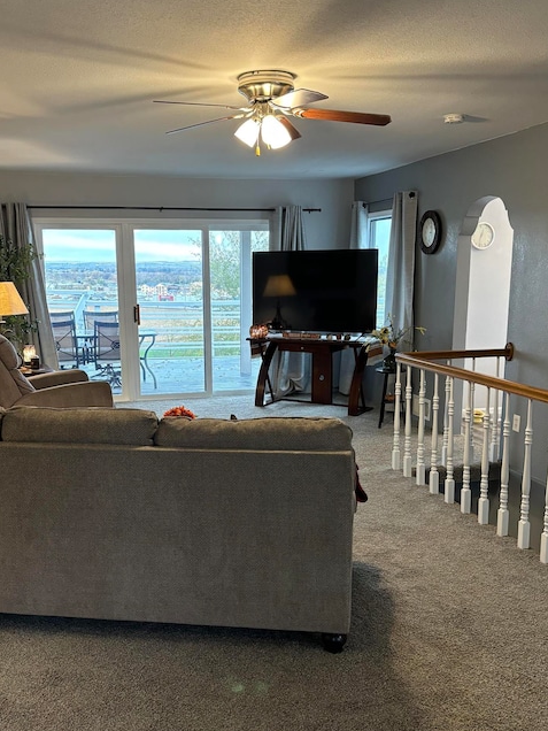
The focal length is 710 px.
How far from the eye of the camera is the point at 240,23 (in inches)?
112

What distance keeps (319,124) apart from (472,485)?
9.03 ft

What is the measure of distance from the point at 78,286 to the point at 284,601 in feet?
18.5

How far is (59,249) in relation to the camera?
296 inches

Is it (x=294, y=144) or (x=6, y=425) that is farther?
(x=294, y=144)

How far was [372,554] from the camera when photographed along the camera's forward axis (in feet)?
12.0

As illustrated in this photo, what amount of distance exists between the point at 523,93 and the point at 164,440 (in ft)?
9.57

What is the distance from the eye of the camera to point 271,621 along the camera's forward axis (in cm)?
267

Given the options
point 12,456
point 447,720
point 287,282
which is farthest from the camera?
point 287,282

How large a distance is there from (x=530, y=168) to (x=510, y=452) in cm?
211

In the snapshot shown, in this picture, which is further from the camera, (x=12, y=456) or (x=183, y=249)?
(x=183, y=249)

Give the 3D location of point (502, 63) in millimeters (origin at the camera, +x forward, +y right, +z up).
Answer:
(3473, 1071, 1411)

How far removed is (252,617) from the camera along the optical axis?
2.67 m

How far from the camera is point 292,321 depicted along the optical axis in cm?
763

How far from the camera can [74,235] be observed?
7531 millimetres

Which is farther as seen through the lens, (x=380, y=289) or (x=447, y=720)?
(x=380, y=289)

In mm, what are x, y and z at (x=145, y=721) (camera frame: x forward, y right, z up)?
(2259, -421, -1165)

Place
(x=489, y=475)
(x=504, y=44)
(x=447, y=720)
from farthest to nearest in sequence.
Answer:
(x=489, y=475)
(x=504, y=44)
(x=447, y=720)

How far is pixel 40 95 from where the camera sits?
399 centimetres

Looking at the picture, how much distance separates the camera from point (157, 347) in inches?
312

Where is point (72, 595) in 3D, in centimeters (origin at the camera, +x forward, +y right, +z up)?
(273, -79, -91)

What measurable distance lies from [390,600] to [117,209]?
5.61 metres

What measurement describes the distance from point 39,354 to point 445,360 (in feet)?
13.4
